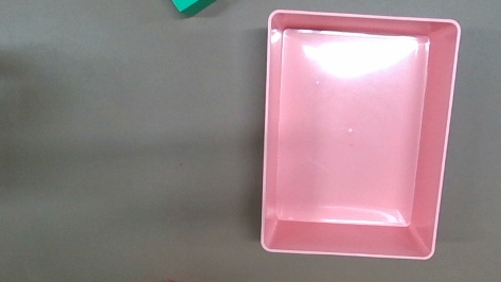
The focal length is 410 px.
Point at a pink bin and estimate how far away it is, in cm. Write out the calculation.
Location: (359, 85)
Edges: (351, 255), (365, 16)
Size in pixels = sqrt((365 - 351)^2 + (255 - 16)^2) = 239 px
Real size: about 32.5 cm
Distance = focal length * real size / size in pixels = 410 * 32.5 / 239 = 55.8 cm
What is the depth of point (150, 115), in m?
0.63
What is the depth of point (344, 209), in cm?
66.2
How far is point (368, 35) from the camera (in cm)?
60.3
